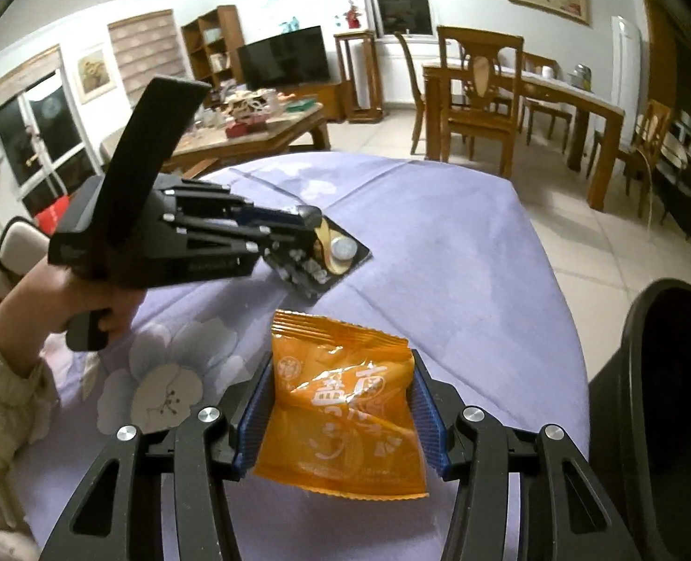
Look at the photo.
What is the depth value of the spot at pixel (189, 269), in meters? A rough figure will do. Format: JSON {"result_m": 0.13}
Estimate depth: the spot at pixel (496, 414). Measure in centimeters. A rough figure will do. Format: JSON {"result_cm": 13}
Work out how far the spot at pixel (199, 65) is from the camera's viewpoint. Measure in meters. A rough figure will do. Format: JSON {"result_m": 2.93}
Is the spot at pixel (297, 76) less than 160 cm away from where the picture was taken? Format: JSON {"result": false}
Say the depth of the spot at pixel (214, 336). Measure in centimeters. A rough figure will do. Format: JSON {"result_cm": 18}
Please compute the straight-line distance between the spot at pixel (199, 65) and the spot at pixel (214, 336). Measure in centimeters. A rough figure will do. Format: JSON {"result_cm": 468}
